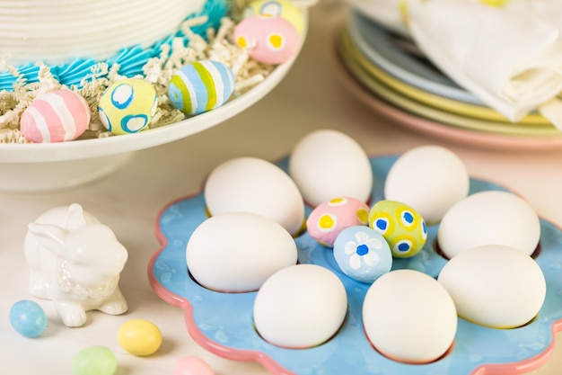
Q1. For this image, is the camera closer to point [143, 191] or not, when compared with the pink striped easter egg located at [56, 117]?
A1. No

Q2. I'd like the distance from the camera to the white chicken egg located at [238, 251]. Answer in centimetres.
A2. 58.2 centimetres

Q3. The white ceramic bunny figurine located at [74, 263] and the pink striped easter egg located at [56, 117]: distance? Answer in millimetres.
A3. 76 millimetres

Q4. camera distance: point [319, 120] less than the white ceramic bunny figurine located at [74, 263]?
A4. No

